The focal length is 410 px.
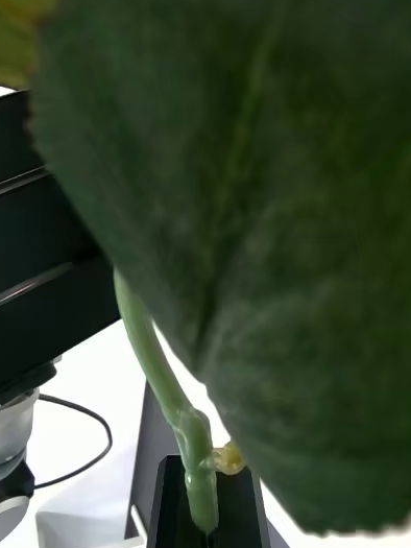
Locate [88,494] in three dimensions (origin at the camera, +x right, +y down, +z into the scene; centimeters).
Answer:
(-82.9, 155.5, 290.3)

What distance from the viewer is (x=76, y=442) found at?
2719mm

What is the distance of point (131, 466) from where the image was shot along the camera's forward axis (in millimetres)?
3030

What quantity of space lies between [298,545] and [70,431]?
2.52 metres

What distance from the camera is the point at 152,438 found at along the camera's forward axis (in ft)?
9.15

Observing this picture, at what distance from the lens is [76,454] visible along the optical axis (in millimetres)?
2748

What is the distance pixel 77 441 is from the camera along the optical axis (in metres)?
2.72

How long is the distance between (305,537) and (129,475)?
9.608 ft

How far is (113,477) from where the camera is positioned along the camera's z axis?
2973 millimetres

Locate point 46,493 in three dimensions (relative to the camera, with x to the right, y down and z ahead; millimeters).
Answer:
(-1056, 1454, 2721)

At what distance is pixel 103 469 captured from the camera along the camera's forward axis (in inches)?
114.43

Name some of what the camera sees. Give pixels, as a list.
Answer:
- large leaf (268, 188)

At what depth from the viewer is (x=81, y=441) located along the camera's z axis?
273.6cm
